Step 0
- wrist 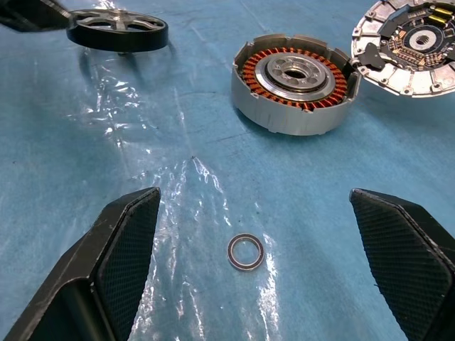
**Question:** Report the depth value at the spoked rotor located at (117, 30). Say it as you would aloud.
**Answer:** twenty-one centimetres

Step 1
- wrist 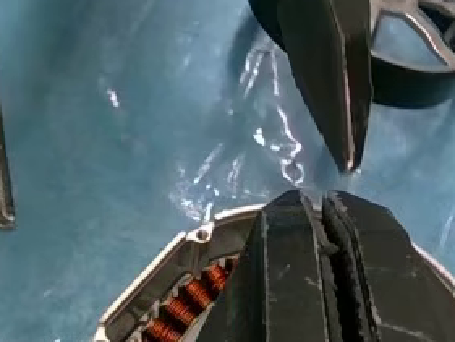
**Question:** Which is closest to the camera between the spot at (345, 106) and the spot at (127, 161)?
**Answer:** the spot at (345, 106)

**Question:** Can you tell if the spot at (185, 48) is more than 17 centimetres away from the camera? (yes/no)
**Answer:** yes

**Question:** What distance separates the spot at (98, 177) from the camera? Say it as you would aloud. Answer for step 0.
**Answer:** eighteen centimetres

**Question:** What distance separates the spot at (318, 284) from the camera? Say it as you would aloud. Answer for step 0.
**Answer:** fourteen centimetres

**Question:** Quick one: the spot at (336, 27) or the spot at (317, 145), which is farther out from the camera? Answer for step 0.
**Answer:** the spot at (336, 27)

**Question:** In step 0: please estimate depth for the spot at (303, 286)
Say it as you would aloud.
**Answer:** fourteen centimetres

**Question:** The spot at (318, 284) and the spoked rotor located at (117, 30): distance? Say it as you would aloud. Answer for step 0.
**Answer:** twenty-two centimetres

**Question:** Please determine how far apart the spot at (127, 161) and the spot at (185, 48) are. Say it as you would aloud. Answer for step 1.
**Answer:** five centimetres

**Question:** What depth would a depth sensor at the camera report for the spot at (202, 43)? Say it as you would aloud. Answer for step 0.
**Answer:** twenty-eight centimetres

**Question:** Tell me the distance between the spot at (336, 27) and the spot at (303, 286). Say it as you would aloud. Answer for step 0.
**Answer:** twenty-nine centimetres

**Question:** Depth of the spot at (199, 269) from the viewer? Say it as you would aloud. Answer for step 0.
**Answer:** fifteen centimetres

